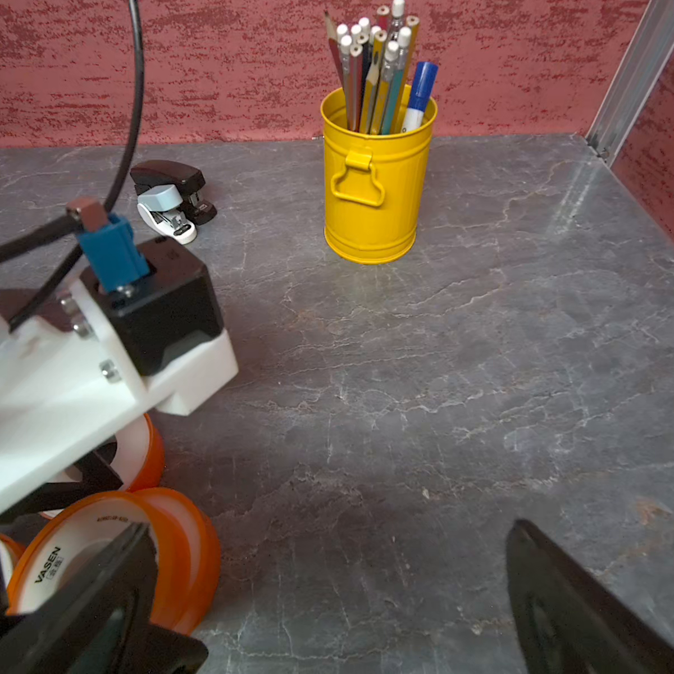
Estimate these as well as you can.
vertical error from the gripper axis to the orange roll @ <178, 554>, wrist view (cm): down: 8
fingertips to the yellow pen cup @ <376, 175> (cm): 26
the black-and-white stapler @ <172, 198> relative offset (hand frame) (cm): left: 15, up: 3 and forward: 31
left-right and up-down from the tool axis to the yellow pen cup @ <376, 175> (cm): right: 4 and up: 6
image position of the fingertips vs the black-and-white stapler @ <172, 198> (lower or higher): lower
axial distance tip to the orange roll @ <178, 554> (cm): 5
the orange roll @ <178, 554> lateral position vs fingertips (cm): left: 7
